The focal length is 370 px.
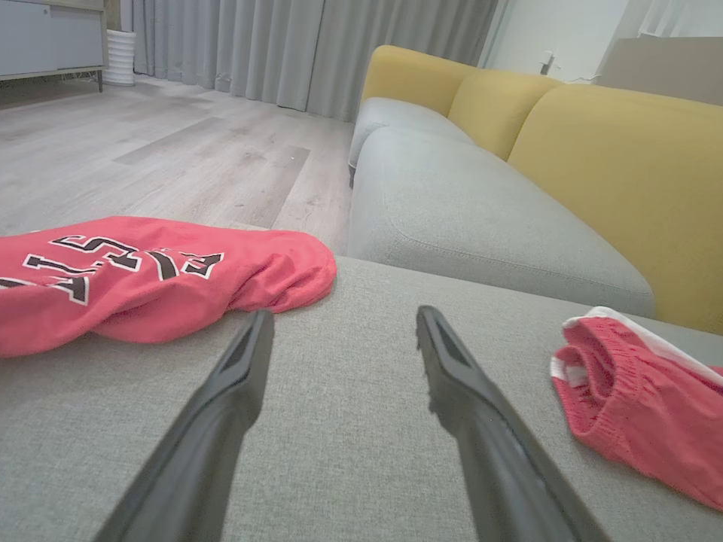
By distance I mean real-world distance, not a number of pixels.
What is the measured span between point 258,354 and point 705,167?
3.208 ft

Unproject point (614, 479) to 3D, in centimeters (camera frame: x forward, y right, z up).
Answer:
(23.9, 16.8, -13.8)

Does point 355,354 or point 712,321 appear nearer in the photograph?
point 355,354

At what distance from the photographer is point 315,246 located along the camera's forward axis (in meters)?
0.430

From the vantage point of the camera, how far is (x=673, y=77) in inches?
49.47

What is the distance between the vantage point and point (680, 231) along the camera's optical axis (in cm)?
74.8

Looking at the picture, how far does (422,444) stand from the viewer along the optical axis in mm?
229

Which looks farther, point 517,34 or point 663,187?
point 517,34

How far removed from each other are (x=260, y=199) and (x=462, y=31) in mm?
2854

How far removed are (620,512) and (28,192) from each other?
1556mm

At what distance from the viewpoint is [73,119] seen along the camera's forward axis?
179.7 centimetres

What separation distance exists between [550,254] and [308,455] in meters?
0.626

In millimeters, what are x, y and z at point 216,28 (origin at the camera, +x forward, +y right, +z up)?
(3210, -1277, 2145)

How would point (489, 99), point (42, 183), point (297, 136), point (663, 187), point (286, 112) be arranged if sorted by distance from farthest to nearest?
1. point (286, 112)
2. point (297, 136)
3. point (489, 99)
4. point (42, 183)
5. point (663, 187)

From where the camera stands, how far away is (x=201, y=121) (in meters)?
2.321

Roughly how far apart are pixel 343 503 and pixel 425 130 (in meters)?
1.671

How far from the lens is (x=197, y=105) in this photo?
2.715 m

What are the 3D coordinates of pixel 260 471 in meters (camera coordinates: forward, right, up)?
(0.192, -0.055, -0.110)

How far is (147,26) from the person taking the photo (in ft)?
10.429

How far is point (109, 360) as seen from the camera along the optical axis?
0.229 meters

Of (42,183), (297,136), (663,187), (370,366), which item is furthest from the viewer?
(297,136)

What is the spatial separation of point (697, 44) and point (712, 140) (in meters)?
0.744

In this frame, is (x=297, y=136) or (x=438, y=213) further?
(x=297, y=136)
